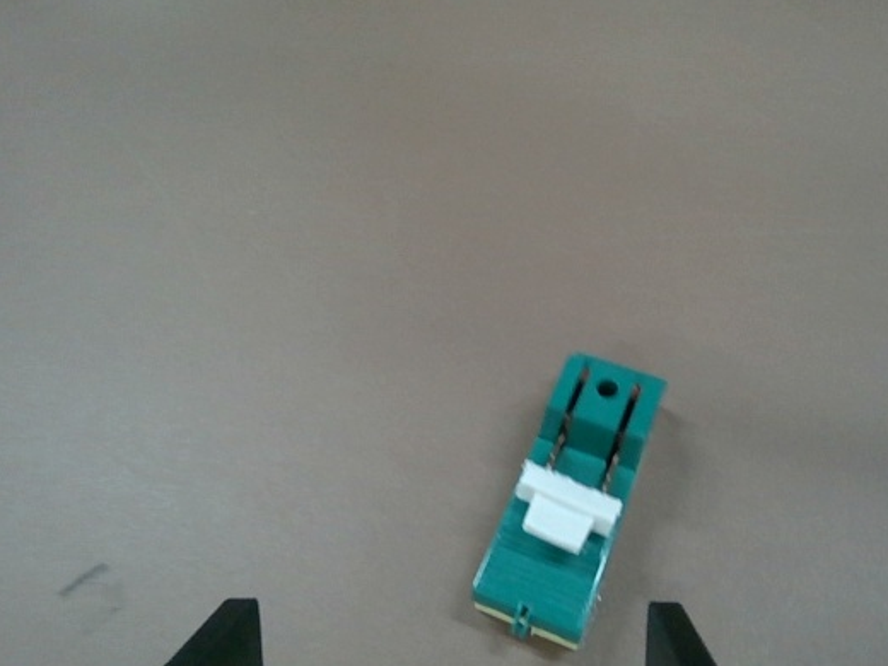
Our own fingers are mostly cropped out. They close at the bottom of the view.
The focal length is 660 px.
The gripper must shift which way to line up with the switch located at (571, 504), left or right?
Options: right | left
right
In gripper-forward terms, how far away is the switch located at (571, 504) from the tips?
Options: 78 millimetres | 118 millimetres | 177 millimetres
78 millimetres
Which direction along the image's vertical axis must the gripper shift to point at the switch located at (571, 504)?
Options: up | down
up
